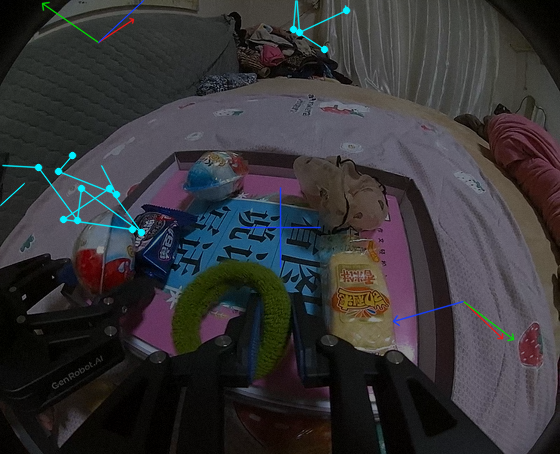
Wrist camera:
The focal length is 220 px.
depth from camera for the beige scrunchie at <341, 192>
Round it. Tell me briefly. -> 14 centimetres, roughly.
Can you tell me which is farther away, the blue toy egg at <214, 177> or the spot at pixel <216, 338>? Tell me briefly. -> The blue toy egg at <214, 177> is the more distant one.
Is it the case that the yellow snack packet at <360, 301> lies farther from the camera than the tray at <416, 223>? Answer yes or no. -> no
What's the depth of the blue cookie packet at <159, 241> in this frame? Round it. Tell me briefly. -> The blue cookie packet at <159, 241> sits about 16 centimetres away.
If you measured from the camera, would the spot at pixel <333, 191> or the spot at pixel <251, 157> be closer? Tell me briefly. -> The spot at pixel <333, 191> is in front.
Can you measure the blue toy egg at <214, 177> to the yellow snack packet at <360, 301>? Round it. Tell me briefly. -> Estimated: 16 centimetres.
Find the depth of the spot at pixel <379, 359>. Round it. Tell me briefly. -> That's 7 centimetres.
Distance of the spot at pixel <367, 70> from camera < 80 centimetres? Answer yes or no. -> no
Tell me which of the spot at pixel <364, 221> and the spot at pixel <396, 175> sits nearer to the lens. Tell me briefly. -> The spot at pixel <364, 221> is the nearer one.
